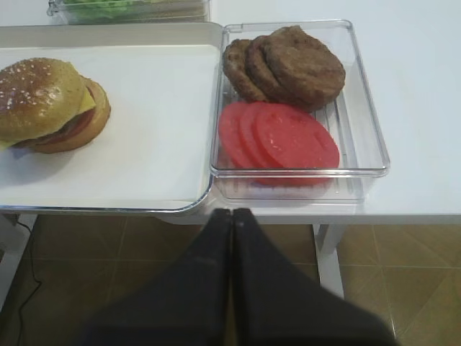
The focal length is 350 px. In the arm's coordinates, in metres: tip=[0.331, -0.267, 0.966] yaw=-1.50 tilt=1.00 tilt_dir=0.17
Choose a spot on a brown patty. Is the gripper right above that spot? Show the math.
Brown patty: at (245, 88)
Where the gripper would land: (263, 336)
Gap right in the picture ≈ -0.004 m
Gap up in the picture ≈ 0.200 m
Picture right, in the arm's axes = (cos(yaw), sin(yaw)) = (cos(-1.50), sin(-1.50)) = (0.071, -0.997)
Picture up, in the arm's axes = (-sin(yaw), cos(yaw)) = (0.997, 0.071)
Move = gap right × picture right + gap up × picture up = -0.004 × (0.071, -0.997) + 0.200 × (0.997, 0.071) = (0.199, 0.018) m
Target = tip + move = (0.331, -0.267) + (0.199, 0.018) = (0.530, -0.249) m
Length of the move = √(0.199² + 0.018²) = 0.200 m
Lined up (within 0.02 m)? 0.200 ≥ 0.02, so no
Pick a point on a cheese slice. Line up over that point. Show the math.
Cheese slice: at (87, 104)
Where the gripper would land: (263, 336)
Gap right in the picture ≈ -0.152 m
Gap up in the picture ≈ 0.192 m
Picture right, in the arm's axes = (cos(yaw), sin(yaw)) = (cos(-1.50), sin(-1.50)) = (0.071, -0.997)
Picture up, in the arm's axes = (-sin(yaw), cos(yaw)) = (0.997, 0.071)
Move = gap right × picture right + gap up × picture up = -0.152 × (0.071, -0.997) + 0.192 × (0.997, 0.071) = (0.181, 0.165) m
Target = tip + move = (0.331, -0.267) + (0.181, 0.165) = (0.512, -0.102) m
Length of the move = √(0.181² + 0.165²) = 0.245 m
Lined up before moving (within 0.02 m)? 0.245 ≥ 0.02, so no
